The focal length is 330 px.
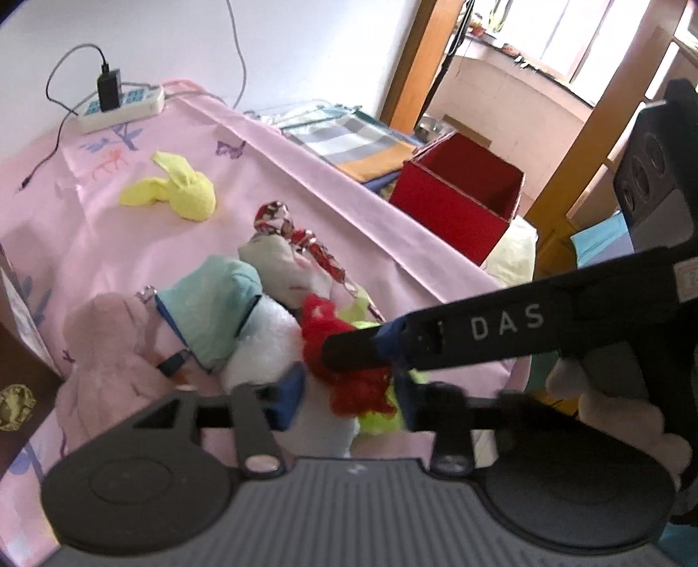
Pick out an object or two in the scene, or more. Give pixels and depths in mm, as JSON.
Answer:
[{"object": "white power strip", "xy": [122, 109], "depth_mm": 376}, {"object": "square red box", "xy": [458, 205], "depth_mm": 486}, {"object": "pale teal cloth pouch", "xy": [210, 310], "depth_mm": 206}, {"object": "fluffy white roll", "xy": [266, 345], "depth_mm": 186}, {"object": "matted dusty-pink plush", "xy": [109, 349], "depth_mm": 162}, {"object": "smooth pink tablecloth", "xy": [349, 210], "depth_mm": 378}]

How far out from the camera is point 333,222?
0.356 metres

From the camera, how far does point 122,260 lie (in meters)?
0.253

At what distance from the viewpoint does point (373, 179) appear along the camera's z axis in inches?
23.78

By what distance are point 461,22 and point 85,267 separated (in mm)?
1722

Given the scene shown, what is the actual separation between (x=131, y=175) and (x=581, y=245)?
1.467 metres

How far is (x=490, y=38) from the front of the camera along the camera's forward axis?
4.755 ft

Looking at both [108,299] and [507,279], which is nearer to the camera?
[108,299]

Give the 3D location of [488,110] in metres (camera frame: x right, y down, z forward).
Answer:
(0.991, -1.371, 2.081)

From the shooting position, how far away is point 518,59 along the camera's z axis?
5.350 feet

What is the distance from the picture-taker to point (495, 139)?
221.1cm

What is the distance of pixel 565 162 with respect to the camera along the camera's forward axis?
1.112 m

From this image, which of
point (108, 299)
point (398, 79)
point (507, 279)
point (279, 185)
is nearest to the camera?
point (108, 299)

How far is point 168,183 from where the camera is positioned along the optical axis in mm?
274

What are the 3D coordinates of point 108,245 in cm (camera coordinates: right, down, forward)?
(-25.6, -4.4, 25.6)

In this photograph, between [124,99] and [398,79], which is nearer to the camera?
[124,99]

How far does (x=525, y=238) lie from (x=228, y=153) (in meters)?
0.668

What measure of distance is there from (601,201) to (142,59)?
5.345 ft
